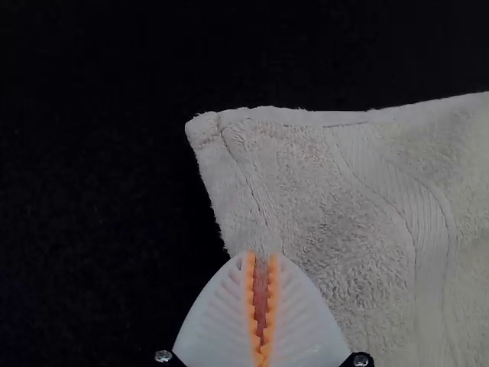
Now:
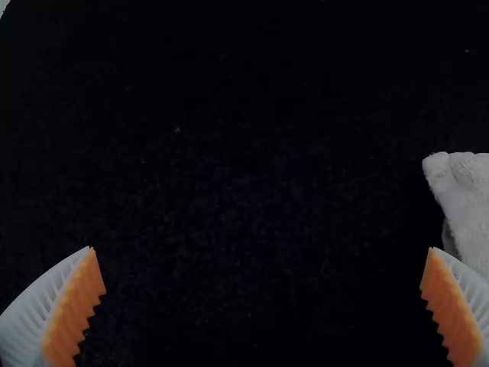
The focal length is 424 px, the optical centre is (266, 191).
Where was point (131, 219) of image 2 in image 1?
out of view
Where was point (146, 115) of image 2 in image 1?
out of view
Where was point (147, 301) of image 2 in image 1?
out of view
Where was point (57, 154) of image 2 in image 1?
out of view
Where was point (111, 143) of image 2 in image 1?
out of view
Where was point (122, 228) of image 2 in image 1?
out of view
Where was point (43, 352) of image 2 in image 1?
on the gripper
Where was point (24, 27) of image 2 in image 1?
out of view
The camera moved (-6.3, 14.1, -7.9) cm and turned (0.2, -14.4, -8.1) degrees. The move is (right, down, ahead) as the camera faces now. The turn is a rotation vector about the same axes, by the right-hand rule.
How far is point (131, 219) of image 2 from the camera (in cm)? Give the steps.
In image 1: out of view, so can't triangulate
Depth by eye ≈ 16.3 cm
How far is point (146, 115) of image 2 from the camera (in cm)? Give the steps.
In image 1: out of view, so can't triangulate
Depth by eye ≈ 18.7 cm
